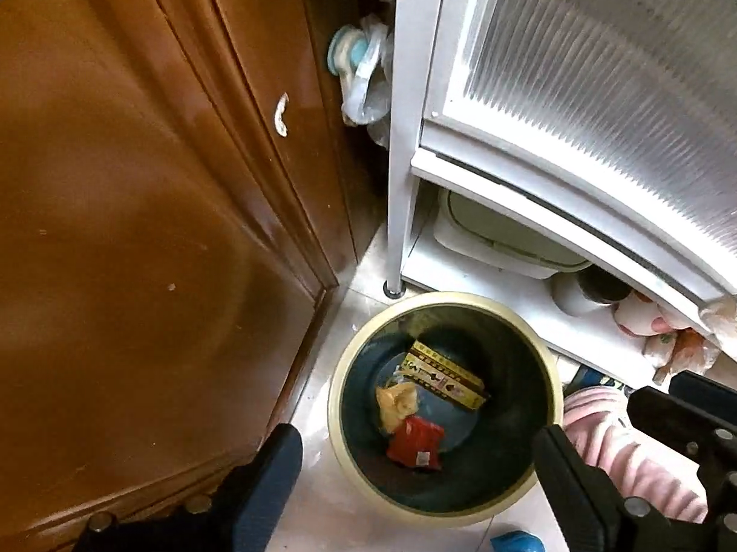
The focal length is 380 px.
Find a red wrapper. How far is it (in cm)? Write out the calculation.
Pixel: (415, 442)
Edge pixels: (390, 438), (440, 446)
Size in the image = sqrt((440 - 390)^2 + (446 - 438)^2) = 51 px
Real size: about 7.7 cm
Distance from the camera = focal length * real size / size in the image = 380 * 7.7 / 51 = 57.4 cm
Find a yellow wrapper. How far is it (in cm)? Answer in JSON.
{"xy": [397, 402], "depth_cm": 54.9}
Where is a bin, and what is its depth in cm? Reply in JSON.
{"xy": [349, 469], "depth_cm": 34.3}
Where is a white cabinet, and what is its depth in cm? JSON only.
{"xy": [658, 106], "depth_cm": 12.0}
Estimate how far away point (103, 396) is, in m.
0.124
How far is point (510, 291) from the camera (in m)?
0.513
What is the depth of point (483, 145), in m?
0.191
